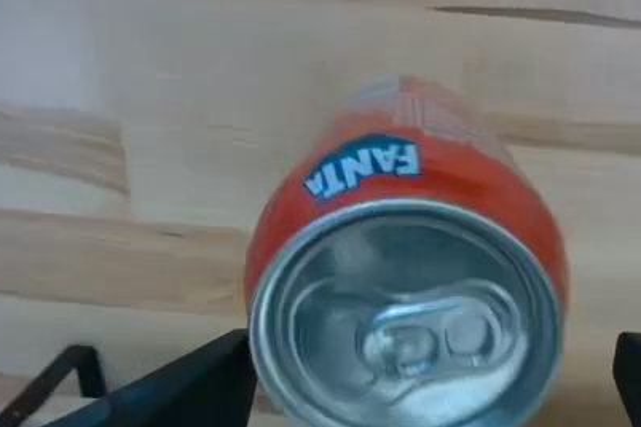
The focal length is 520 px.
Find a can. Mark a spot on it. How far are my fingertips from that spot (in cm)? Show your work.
Where the fingertips would meet: at (438, 353), depth ~ 11.0 cm
Can: at (405, 268), depth ~ 9.0 cm
Forward = object depth - fingertip depth = 9.0 - 11.0 = -2.0 cm
Right of the fingertips ~ -0.7 cm
Down from the fingertips ~ -1.8 cm
Straight-line distance = sqrt(forward**2 + right**2 + down**2) = sqrt((-2.0)**2 + (-0.7)**2 + (-1.8)**2) = 2.8 cm
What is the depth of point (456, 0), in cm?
17.9
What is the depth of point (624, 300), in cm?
22.7
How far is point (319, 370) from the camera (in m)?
0.094
